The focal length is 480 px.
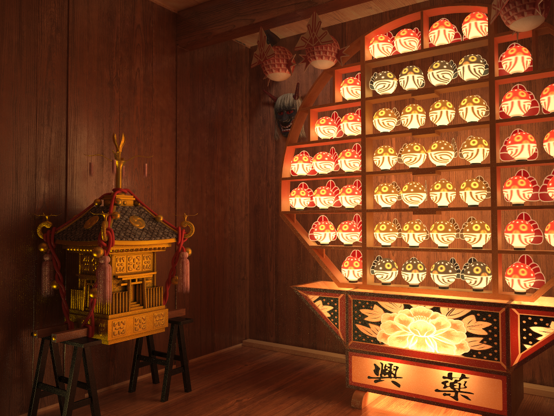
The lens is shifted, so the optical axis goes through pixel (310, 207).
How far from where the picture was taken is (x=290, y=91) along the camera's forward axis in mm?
3891

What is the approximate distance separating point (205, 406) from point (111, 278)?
0.88m

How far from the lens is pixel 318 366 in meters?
3.37

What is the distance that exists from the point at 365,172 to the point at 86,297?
168cm

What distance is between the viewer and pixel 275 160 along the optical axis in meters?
3.96

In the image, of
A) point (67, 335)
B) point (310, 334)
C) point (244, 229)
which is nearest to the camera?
point (67, 335)

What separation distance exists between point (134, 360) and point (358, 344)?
1.36 metres

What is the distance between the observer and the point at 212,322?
3686 mm

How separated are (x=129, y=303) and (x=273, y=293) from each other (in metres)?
1.58

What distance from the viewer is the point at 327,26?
3720 mm

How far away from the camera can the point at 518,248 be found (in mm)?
2386

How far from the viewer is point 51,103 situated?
2.67 metres

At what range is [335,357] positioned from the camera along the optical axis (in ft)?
11.4

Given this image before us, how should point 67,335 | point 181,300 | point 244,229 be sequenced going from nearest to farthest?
point 67,335 → point 181,300 → point 244,229

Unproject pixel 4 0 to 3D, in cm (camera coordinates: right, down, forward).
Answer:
(-158, -107, 247)

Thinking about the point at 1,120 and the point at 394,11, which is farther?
the point at 394,11

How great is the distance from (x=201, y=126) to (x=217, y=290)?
127 cm

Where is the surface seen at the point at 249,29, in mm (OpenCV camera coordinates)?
(-401, -1175, 3151)

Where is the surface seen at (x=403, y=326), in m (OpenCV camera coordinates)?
(0.49, 0.63, 2.54)

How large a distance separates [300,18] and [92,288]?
198cm

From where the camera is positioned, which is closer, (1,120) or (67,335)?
(67,335)

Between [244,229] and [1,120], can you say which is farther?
[244,229]

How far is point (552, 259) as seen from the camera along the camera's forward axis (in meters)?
2.84
